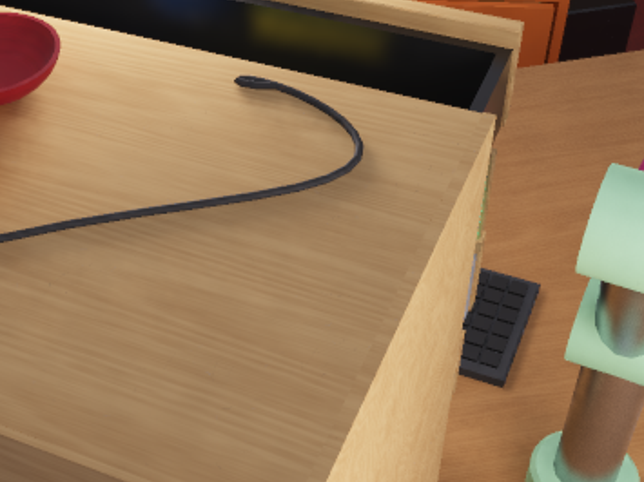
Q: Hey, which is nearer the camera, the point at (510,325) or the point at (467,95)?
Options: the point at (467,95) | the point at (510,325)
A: the point at (467,95)
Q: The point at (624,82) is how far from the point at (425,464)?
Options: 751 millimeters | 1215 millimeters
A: 751 millimeters
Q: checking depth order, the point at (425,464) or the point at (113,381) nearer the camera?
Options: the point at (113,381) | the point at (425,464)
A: the point at (113,381)
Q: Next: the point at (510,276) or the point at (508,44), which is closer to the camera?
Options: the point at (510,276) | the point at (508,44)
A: the point at (508,44)
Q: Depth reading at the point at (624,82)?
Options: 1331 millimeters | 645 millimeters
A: 1331 millimeters
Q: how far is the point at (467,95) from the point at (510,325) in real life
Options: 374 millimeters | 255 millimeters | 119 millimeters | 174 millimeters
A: 374 millimeters
